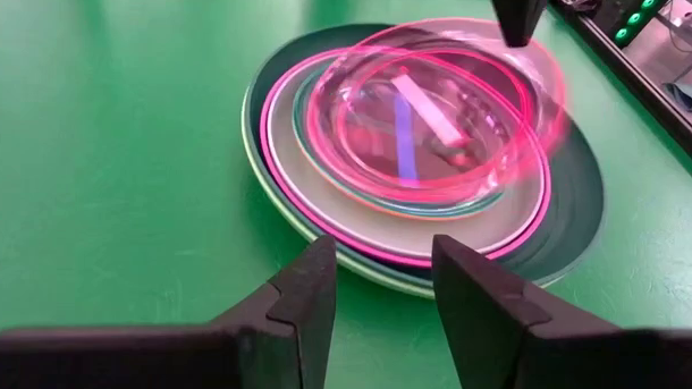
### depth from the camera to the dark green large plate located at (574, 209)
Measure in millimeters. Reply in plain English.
I'd say 229 millimetres.

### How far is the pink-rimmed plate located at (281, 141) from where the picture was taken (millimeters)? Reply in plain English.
225 millimetres from the camera.

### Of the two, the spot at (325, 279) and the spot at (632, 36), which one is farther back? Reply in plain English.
The more distant is the spot at (632, 36).

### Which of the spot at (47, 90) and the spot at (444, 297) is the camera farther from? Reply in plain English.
The spot at (47, 90) is farther.

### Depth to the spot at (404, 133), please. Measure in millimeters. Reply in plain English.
Roughly 248 millimetres from the viewpoint.

